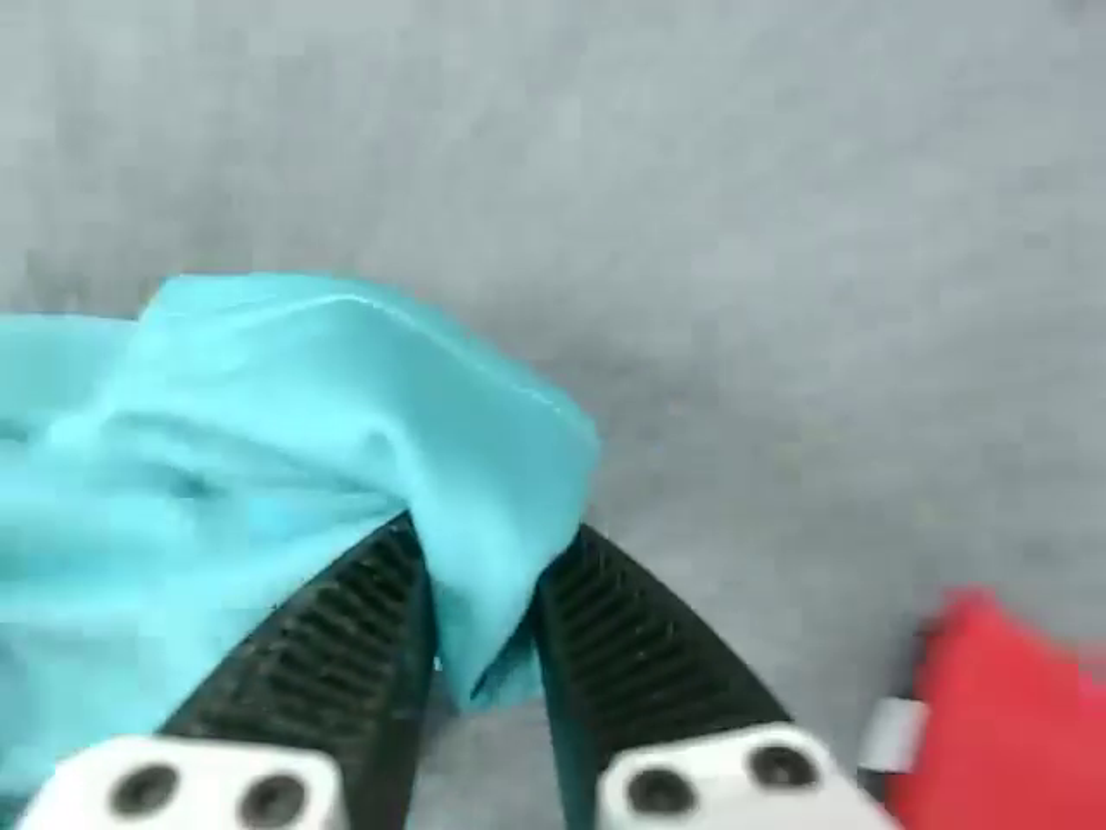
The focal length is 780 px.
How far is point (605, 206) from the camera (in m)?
0.246
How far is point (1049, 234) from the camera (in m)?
0.257
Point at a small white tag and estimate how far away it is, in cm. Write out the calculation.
Position in the image: (892, 739)
Endpoints: (883, 772), (903, 698)
Apparent span = √((903 − 883)² + (772 − 698)²) = 77 px
Physical span ≈ 2.3 cm
Depth = focal length × physical span / apparent span = 780 × 2.3 / 77 = 23.3 cm
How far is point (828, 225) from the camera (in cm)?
25.3
